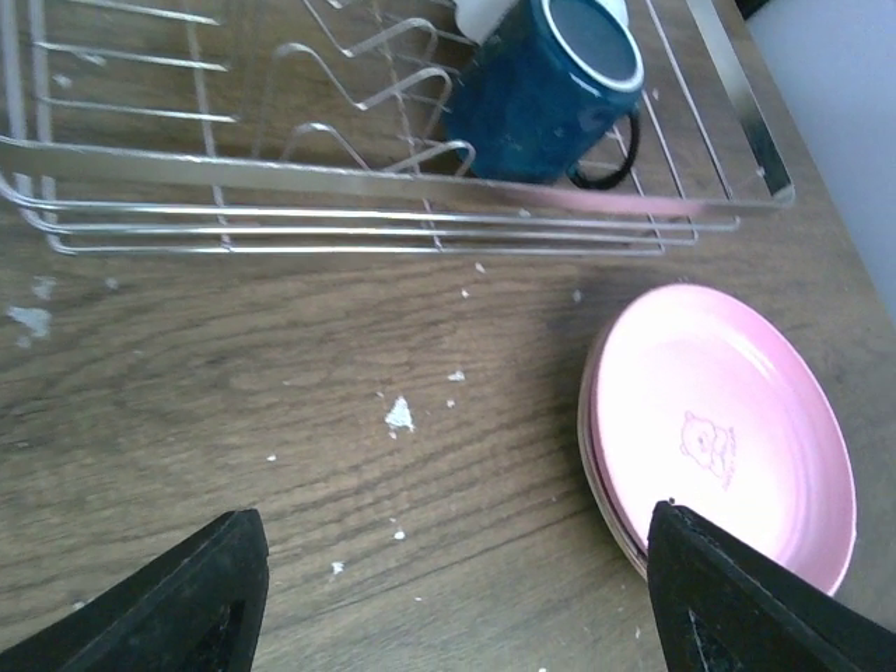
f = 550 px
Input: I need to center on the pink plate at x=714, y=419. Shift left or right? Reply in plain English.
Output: Easy: right.
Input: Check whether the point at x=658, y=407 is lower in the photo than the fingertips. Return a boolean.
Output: False.
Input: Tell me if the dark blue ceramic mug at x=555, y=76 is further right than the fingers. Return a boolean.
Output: True
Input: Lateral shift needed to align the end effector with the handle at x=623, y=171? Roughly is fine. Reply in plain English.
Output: About 0.11 m to the right.
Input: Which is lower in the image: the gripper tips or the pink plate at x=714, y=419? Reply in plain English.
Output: In the image, the gripper tips appear lower than the pink plate at x=714, y=419.
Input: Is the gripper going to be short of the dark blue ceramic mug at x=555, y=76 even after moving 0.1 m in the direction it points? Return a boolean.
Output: True
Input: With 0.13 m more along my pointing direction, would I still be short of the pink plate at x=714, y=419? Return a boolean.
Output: True
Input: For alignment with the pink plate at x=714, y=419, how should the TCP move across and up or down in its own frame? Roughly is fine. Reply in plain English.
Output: Move the gripper 0.17 m to the right and 0.12 m down.
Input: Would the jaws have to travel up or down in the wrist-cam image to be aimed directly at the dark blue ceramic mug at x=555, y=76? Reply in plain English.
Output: Move up in the image.
